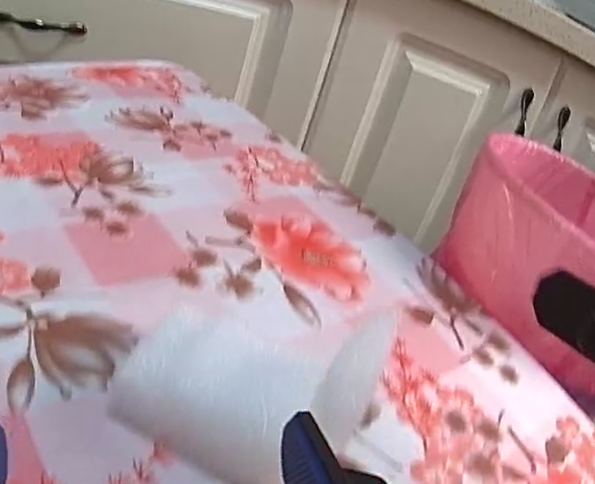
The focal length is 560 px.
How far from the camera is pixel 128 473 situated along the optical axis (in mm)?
180

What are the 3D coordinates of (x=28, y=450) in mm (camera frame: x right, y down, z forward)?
(-91, 74, 170)

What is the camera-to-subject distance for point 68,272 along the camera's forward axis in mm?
253

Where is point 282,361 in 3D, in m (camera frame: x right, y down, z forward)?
(-0.004, 0.042, 0.197)

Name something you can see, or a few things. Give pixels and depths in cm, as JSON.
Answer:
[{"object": "white crumpled paper towel", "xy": [221, 390], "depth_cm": 18.3}]

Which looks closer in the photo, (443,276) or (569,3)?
(443,276)

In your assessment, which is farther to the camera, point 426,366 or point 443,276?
point 443,276

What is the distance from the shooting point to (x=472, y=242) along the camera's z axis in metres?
0.397

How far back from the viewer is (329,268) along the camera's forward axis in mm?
334

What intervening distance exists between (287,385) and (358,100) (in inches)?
22.12

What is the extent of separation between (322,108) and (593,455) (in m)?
0.528

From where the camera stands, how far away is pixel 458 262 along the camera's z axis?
0.410 m

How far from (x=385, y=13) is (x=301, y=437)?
2.035 feet

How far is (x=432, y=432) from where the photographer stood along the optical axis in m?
0.252

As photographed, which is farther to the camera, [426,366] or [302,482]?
[426,366]

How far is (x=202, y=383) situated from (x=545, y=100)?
67.3 cm

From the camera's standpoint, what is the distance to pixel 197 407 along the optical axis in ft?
0.591

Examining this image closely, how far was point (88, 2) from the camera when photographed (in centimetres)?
61.4
